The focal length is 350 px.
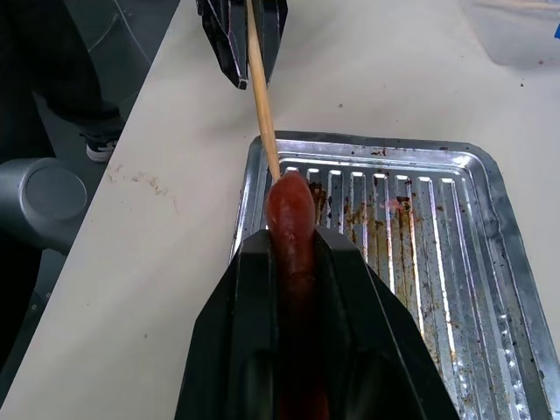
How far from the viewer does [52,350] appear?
0.156m

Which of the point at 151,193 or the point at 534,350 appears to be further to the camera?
the point at 151,193

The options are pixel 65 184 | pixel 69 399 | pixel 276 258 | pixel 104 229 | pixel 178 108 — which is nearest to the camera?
pixel 276 258

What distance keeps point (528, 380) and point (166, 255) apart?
17.6cm

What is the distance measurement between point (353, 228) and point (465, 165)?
0.264ft

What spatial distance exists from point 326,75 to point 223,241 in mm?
147

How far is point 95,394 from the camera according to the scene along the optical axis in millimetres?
147

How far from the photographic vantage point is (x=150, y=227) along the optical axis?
190mm

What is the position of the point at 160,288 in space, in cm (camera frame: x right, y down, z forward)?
(-5.7, 4.0, 17.2)

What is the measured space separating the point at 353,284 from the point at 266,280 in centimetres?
1.7

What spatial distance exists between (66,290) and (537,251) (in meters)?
0.244

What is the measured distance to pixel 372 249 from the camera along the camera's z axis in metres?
0.180

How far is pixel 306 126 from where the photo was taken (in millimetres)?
226

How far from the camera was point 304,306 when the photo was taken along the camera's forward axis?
0.077m

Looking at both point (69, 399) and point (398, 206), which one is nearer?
point (69, 399)

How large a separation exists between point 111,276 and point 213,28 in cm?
12.8

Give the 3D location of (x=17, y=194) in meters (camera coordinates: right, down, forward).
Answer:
(-0.231, -0.013, 0.307)

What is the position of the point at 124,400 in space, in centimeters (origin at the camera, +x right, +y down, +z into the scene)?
(-6.4, 8.2, 14.6)

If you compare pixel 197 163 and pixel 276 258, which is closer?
pixel 276 258

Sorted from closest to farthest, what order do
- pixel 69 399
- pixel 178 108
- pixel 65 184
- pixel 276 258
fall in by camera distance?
pixel 276 258 < pixel 69 399 < pixel 178 108 < pixel 65 184

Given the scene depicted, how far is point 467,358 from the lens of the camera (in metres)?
0.152

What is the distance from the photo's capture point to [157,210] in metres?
0.196

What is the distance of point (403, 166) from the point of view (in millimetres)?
206
